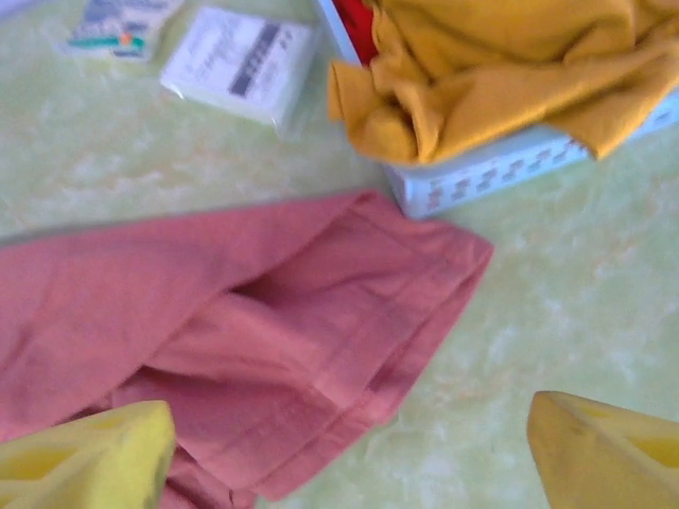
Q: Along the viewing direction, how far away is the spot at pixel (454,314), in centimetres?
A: 23.3
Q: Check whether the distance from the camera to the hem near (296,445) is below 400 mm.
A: Yes
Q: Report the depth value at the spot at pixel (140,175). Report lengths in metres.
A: 0.290
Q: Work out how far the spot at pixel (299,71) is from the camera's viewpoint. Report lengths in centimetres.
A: 27.4
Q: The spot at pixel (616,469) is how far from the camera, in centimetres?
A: 6.5
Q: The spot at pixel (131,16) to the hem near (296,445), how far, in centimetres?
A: 33.6
